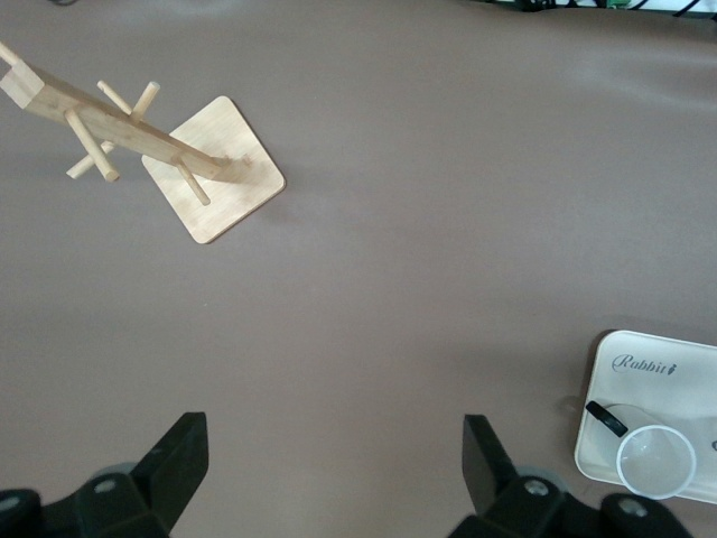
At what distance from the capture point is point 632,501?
98 millimetres

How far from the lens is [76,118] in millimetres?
329

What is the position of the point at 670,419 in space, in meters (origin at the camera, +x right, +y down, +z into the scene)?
(0.445, 0.211, 0.620)

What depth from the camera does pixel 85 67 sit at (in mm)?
646

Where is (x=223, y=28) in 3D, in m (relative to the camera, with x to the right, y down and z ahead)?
(-0.203, -0.358, 0.630)

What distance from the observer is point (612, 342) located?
618 millimetres

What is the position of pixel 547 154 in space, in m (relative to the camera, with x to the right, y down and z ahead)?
(0.262, -0.169, 0.611)

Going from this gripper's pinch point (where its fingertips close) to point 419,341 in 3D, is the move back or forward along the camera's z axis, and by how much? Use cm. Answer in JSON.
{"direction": "forward", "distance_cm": 47.3}

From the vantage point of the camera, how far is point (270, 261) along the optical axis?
0.65 meters

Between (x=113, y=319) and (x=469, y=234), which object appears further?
(x=113, y=319)

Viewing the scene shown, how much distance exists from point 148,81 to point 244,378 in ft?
1.53

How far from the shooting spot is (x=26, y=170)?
0.66 metres

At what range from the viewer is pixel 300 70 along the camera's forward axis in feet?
2.06

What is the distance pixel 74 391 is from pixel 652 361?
87.1 centimetres

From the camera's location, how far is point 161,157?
48.4 centimetres

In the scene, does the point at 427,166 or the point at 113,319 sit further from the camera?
the point at 113,319

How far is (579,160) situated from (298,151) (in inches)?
15.80

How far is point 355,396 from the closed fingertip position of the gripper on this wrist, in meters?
0.50

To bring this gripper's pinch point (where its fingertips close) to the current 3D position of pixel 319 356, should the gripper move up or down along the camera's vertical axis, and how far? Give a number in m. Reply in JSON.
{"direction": "down", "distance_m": 0.062}

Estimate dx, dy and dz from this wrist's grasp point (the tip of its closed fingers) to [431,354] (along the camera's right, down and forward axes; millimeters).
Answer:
(113, 57, 473)

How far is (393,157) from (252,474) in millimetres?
524

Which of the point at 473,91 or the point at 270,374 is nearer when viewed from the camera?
the point at 473,91

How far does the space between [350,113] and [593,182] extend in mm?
359

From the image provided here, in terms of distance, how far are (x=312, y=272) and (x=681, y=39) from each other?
0.60 meters

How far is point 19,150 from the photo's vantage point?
0.66m
